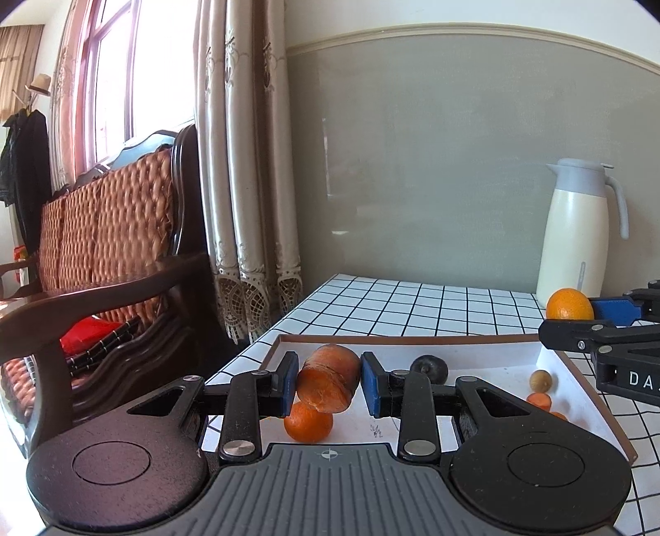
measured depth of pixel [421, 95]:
526 mm
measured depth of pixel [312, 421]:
241 mm
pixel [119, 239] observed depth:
768 mm
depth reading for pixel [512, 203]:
523 mm
